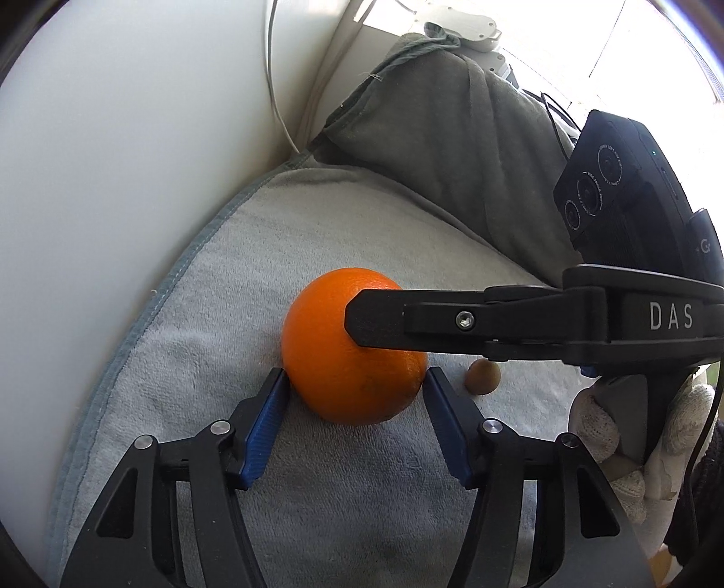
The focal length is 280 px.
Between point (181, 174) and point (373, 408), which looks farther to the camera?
point (181, 174)

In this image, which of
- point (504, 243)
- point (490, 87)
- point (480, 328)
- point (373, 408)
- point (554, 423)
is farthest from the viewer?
point (504, 243)

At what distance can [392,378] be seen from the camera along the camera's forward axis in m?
0.097

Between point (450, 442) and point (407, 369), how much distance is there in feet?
0.105

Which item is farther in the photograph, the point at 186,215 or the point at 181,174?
the point at 186,215

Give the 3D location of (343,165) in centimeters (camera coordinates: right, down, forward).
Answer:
(-1.5, -15.4, 29.0)

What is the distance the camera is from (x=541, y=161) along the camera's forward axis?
0.768ft

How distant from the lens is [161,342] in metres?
0.111

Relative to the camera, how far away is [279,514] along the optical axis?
0.276ft

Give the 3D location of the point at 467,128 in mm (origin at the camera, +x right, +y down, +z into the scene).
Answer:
(121, -190, 246)

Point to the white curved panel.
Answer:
[135,158]

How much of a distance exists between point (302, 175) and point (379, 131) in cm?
9.8

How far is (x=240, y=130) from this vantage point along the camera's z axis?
6.39 inches

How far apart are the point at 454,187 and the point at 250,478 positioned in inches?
13.27

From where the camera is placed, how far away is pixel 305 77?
21.2cm

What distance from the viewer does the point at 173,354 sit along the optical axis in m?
0.109

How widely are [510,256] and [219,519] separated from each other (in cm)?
40.8

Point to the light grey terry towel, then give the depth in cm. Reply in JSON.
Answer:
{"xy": [254, 281], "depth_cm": 15.8}

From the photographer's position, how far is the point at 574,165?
100 mm
